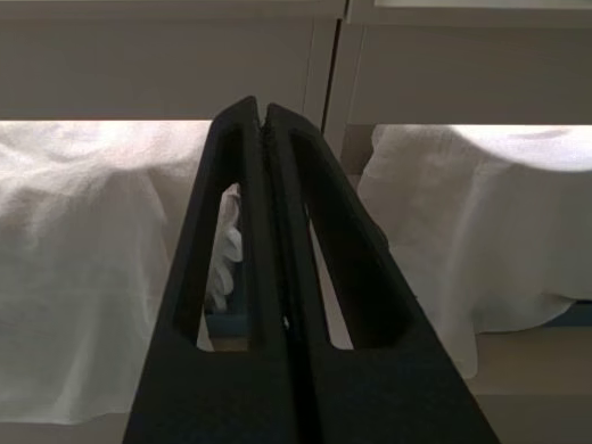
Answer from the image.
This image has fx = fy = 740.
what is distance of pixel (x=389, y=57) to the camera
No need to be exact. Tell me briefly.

The estimated depth of pixel (x=389, y=57) from the camera is 49 cm.

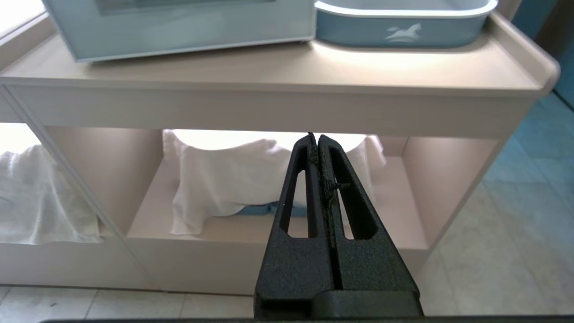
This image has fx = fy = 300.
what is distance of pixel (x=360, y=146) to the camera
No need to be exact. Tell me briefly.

The estimated depth of pixel (x=360, y=146) from the camera is 72 cm.

